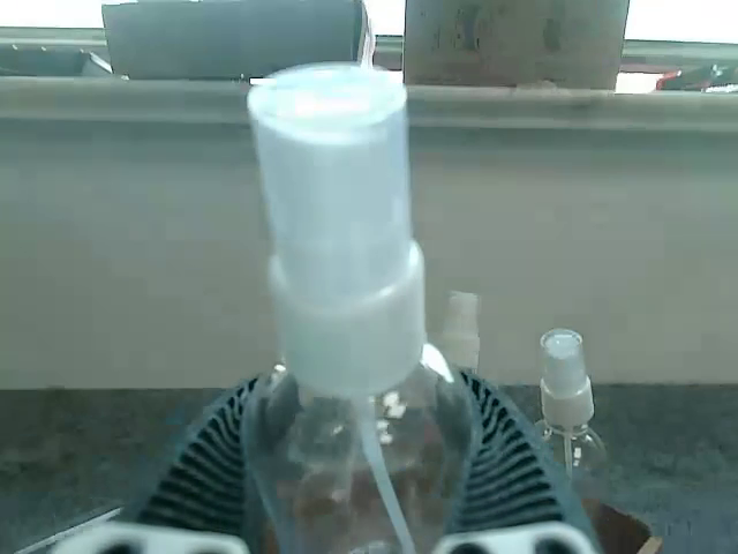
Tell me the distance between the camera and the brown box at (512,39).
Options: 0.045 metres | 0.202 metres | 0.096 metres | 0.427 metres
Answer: 0.427 metres
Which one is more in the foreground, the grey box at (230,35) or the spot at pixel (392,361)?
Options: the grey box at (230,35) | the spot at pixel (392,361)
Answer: the spot at pixel (392,361)
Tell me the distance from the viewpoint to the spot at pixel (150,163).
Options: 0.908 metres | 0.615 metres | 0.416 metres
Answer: 0.416 metres
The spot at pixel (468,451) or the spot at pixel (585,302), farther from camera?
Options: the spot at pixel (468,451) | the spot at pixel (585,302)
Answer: the spot at pixel (585,302)
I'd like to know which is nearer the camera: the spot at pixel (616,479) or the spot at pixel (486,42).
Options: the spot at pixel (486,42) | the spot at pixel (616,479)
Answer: the spot at pixel (616,479)
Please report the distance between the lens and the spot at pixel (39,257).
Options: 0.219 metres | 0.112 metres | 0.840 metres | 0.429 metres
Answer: 0.429 metres
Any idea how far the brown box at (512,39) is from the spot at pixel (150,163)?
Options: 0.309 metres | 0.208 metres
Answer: 0.309 metres
